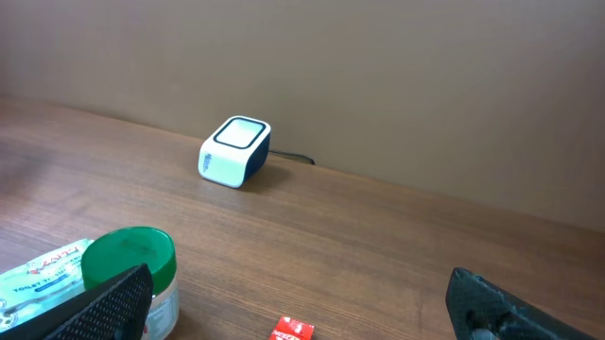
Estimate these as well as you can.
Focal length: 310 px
<question>Please estimate how far the jar lies ahead of the gripper tips along its pointing axis. A rough figure will do. Spell it out.</question>
<answer>thirteen centimetres</answer>
<question>Sideways, where's the jar compared to the fingertips? A rough figure will do. Spell it out.</question>
<answer>left: thirteen centimetres</answer>
